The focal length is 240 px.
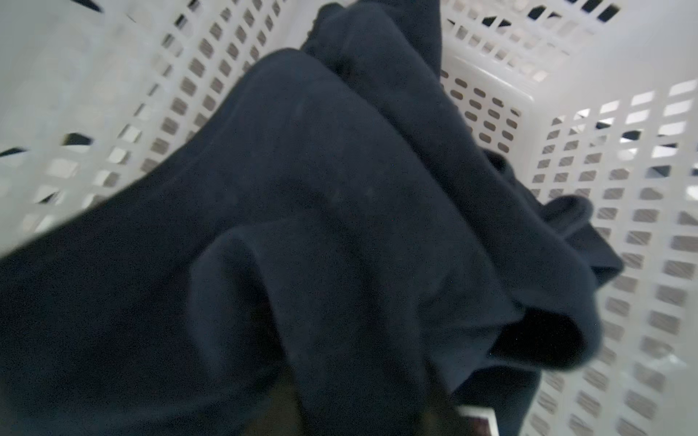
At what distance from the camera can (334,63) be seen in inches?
3.81

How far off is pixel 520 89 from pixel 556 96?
0.96 inches

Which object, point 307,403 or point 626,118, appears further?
point 626,118

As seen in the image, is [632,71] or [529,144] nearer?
[632,71]

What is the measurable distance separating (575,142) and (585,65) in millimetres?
47

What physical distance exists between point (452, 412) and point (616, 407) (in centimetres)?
10.6

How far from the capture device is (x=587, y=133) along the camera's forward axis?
15.7 cm

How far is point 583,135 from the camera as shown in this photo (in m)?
0.160

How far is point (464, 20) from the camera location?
16.7cm

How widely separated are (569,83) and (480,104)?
0.058 m

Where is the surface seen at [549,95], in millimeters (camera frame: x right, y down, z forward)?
(147, -81, 185)

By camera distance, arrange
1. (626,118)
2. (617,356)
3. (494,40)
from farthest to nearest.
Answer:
1. (494,40)
2. (626,118)
3. (617,356)

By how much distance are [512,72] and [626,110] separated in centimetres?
7.3

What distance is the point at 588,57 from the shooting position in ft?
0.514

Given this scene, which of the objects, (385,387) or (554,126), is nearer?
(385,387)

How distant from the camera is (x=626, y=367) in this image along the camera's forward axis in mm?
104

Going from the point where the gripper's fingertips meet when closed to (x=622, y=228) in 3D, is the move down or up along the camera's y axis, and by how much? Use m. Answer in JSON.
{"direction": "up", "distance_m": 0.042}

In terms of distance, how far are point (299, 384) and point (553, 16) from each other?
227 millimetres

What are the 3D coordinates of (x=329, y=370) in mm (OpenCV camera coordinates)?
(-7, 38, 61)

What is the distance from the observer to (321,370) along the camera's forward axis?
6.1cm

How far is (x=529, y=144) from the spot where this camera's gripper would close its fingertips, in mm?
193

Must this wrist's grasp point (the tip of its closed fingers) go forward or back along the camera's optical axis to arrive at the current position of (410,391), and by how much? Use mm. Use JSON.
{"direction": "back", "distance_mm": 30}

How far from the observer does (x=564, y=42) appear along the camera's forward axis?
0.157 metres

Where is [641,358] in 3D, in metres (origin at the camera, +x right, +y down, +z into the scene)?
(0.119, 0.058, 0.101)

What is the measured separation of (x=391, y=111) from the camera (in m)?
0.087

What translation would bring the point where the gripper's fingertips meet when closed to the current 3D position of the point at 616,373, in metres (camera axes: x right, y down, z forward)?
(0.114, 0.016, 0.011)

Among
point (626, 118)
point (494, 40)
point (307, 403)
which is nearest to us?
point (307, 403)
